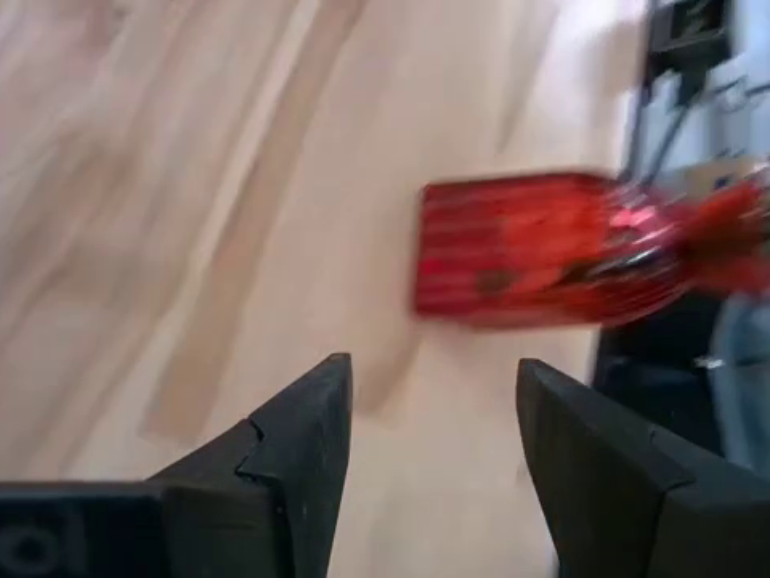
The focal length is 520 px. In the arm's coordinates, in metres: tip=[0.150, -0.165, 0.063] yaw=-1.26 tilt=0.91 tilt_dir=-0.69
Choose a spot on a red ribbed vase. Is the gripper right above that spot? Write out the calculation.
Red ribbed vase: at (536, 249)
Going straight down, the gripper lands at: (275, 373)
Error right in the image ≈ 0.064 m
Error up in the image ≈ 0.038 m
Image right, in the arm's axes = (cos(yaw), sin(yaw)) = (cos(-1.26), sin(-1.26)) = (0.306, -0.952)
Image up, in the arm's axes = (-sin(yaw), cos(yaw)) = (0.952, 0.306)
Move = error right × image right + error up × image up = 0.064 × (0.306, -0.952) + 0.038 × (0.952, 0.306) = (0.056, -0.049) m
New position = tip + move = (0.150, -0.165) + (0.056, -0.049) = (0.206, -0.214) m
Length of the move = √(0.056² + (-0.049)²) = 0.074 m
Lined up (within 0.02 m)? 0.074 ≥ 0.02, so no
